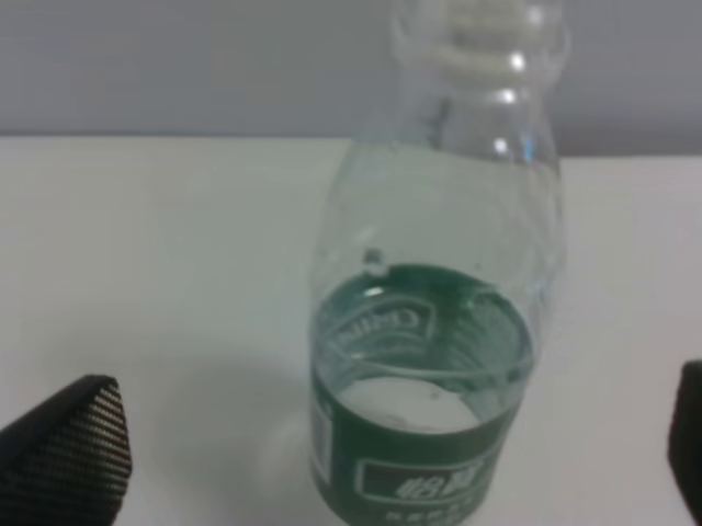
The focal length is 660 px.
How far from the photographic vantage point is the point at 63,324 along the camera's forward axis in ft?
0.795

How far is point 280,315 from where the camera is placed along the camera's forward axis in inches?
10.51

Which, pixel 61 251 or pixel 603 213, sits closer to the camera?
pixel 61 251

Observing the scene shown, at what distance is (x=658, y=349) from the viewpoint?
278mm

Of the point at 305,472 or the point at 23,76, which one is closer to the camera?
the point at 305,472

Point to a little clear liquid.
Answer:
[406,411]

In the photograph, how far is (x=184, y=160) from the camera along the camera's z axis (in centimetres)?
36.2

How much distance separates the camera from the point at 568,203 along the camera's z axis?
37.0 centimetres

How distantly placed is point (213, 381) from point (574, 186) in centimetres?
25.0

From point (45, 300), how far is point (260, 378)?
0.089 meters

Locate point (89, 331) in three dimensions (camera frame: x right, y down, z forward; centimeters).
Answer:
(-9.7, 2.3, 24.2)

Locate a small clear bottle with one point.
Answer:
(439,330)

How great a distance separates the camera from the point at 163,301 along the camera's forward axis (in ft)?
0.861

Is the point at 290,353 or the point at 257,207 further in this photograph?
the point at 257,207

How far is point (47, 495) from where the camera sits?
0.322 feet

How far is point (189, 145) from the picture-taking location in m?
0.376

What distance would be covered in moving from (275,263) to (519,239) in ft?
0.406

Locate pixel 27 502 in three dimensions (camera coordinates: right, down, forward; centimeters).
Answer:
(-4.6, 3.3, 9.3)

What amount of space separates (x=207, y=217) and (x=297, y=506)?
0.538 ft
